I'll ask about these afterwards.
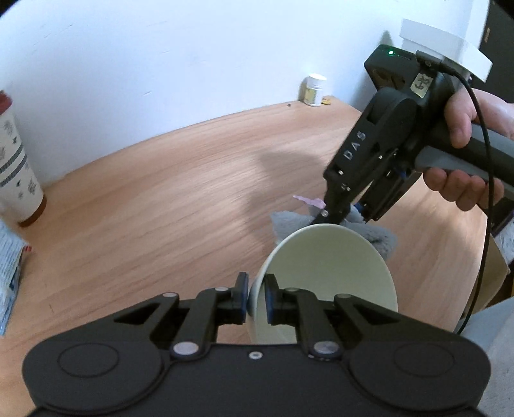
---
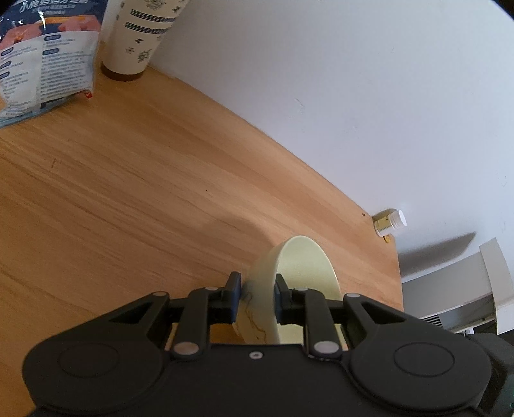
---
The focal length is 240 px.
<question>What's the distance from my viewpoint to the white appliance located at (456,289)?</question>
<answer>~17.2 inches.</answer>
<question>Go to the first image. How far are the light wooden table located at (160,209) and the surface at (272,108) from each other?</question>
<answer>~12.4 inches.</answer>
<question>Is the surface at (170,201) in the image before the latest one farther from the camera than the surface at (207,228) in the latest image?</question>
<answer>Yep.</answer>
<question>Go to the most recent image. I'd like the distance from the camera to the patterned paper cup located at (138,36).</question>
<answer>~7.3 inches.</answer>
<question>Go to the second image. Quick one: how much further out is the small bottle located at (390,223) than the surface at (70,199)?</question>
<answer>~12.1 inches.</answer>
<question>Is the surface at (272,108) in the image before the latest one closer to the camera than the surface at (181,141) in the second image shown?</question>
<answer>Nope.</answer>
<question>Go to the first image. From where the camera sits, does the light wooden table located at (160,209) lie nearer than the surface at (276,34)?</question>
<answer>Yep.</answer>
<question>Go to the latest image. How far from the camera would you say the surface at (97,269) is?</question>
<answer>~6.1 inches.</answer>
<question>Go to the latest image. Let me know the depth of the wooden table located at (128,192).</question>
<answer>~7.8 inches.</answer>
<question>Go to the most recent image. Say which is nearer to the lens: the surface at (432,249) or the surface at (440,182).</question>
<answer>The surface at (440,182).</answer>
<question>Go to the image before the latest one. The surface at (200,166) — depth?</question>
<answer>~12.6 inches.</answer>
